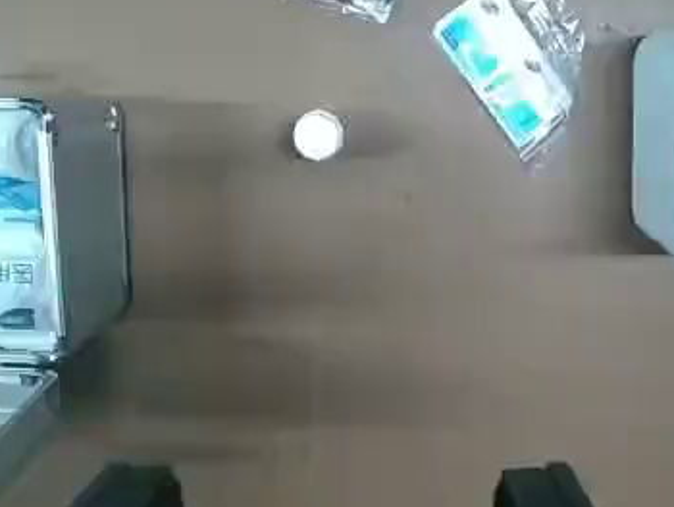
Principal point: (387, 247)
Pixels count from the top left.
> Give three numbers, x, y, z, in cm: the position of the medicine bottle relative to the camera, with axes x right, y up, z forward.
(-4.5, 7.1, 47.4)
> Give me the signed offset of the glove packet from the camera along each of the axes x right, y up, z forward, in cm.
(8.9, 13.2, 52.0)
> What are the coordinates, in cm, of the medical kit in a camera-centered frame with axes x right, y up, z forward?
(-19.8, 1.1, 48.5)
